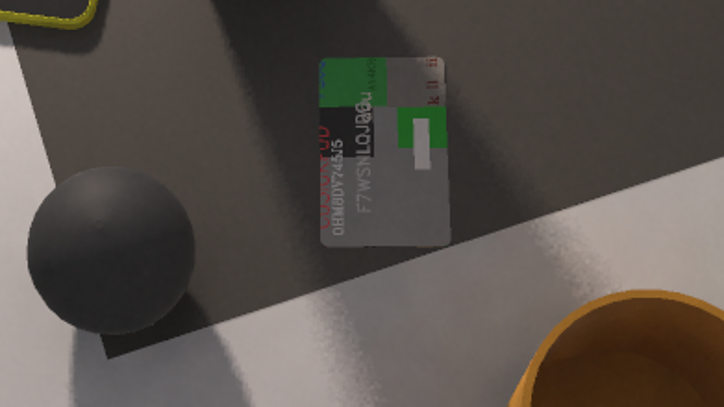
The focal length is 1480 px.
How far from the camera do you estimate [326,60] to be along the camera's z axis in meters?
0.644

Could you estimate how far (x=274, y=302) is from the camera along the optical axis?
609 millimetres

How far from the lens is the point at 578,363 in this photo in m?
0.600

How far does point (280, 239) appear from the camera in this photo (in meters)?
0.618

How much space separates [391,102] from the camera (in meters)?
0.638
